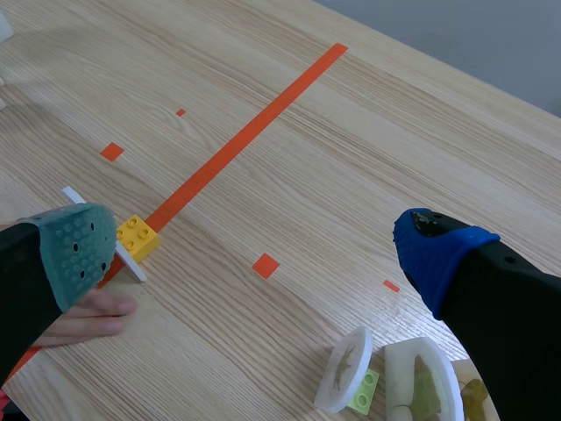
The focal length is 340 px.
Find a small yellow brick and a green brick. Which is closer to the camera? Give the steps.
Small yellow brick: pixel (137, 237), depth ~ 31.8 cm
Green brick: pixel (361, 401), depth ~ 28.0 cm
Comparison: 28.0 < 31.8
Answer: green brick
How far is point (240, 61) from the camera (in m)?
0.461
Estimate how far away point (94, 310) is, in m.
0.283
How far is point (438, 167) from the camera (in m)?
0.398
